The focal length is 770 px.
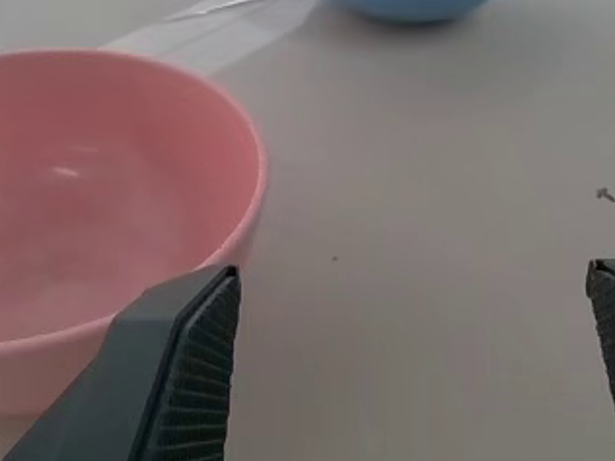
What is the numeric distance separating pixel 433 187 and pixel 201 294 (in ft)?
0.721

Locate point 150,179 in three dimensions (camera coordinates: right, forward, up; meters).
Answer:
(-0.054, 0.270, 0.018)

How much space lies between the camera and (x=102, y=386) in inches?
2.86

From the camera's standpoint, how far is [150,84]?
0.263m

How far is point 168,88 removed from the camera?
26.0cm

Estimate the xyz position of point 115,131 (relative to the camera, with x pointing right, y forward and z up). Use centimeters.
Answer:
(-6.7, 27.2, 3.5)

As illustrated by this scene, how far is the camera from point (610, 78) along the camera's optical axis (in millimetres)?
367

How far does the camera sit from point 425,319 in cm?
24.7

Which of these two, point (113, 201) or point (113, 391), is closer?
point (113, 391)

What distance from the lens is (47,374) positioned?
0.177 m

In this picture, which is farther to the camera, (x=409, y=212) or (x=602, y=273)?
(x=409, y=212)

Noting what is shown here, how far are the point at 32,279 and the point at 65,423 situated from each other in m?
0.199

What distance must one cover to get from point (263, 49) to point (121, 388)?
12.80 inches

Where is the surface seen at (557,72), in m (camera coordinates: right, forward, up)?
(0.123, 0.370, 0.077)

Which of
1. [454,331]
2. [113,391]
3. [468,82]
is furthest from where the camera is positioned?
[468,82]

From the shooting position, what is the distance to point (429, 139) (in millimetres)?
324

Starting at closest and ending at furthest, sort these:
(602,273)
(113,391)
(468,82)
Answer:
1. (113,391)
2. (602,273)
3. (468,82)

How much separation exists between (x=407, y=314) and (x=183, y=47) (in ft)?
0.651

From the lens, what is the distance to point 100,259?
0.862ft

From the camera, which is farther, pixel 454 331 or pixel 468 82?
pixel 468 82

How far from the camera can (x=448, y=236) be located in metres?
0.278

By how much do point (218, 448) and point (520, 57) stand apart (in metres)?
0.335

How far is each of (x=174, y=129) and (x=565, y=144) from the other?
0.167 metres
